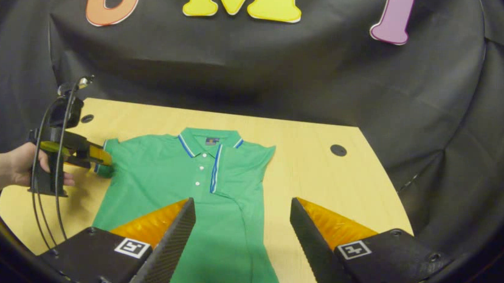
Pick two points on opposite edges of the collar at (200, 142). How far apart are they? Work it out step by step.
True size ≈ 16.1 cm
Edges: (179, 141), (239, 145)
Size in pixels = √((239 − 179)² + (145 − 141)²) = 60 px
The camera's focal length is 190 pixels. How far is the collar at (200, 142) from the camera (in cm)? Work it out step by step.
Depth = focal length × true size ÷ size in pixels = 190 × 16.1 ÷ 60 = 51.0 cm
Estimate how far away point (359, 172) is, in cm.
46.1
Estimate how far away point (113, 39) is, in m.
0.528
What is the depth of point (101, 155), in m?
0.322
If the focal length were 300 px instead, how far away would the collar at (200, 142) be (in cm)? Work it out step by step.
Depth = focal length × true size ÷ size in pixels = 300 × 16.1 ÷ 60 = 80.5 cm
